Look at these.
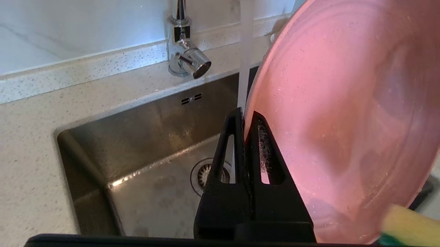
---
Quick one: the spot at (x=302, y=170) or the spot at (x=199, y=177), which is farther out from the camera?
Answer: The spot at (x=199, y=177)
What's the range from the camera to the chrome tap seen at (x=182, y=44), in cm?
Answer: 39.9 cm
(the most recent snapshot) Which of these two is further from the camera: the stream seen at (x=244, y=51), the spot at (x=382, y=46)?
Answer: The stream seen at (x=244, y=51)
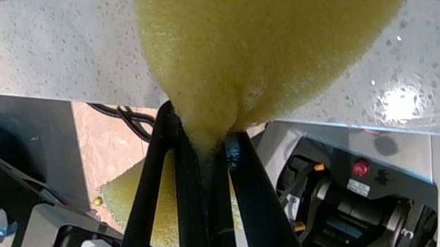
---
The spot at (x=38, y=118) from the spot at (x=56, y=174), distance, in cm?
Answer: 27.9 cm
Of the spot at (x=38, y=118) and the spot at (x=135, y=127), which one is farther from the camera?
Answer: The spot at (x=38, y=118)
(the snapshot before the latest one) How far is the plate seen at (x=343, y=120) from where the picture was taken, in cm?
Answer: 18.4 cm
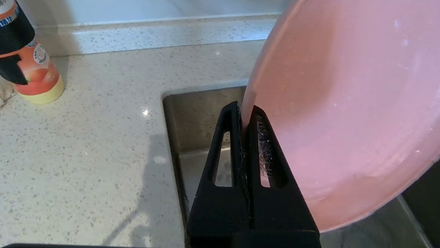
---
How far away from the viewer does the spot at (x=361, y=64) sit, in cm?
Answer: 16.6 cm
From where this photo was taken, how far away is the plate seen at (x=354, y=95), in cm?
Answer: 17.7 cm
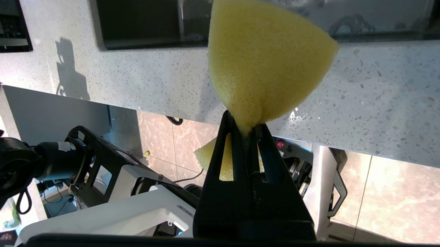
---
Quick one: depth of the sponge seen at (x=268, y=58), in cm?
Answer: 9.3 cm
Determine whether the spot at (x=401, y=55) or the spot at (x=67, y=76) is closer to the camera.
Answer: The spot at (x=401, y=55)
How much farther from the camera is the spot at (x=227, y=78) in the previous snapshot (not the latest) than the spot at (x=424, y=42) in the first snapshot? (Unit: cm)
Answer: 24.2 cm
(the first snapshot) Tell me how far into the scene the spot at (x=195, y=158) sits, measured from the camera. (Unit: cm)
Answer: 57.8 cm
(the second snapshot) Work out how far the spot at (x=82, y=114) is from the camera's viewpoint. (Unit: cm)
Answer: 183.6 cm
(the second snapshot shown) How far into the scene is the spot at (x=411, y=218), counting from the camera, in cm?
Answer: 98.3 cm
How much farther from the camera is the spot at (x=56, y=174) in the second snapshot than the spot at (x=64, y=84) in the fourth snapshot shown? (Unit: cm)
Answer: 160.0 cm
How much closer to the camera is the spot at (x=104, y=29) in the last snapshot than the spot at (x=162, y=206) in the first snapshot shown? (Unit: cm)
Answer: 9.6 cm
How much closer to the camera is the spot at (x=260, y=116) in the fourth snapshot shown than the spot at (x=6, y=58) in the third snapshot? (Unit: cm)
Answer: 15.2 cm
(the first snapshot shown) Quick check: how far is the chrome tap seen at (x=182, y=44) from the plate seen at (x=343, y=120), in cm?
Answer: 30.8 cm
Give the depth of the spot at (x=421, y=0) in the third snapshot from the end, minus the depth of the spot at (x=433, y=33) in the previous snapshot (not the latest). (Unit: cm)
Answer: 5.6 cm
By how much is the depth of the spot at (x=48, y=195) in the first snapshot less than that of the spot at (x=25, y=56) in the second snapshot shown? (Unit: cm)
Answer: 13.2 cm
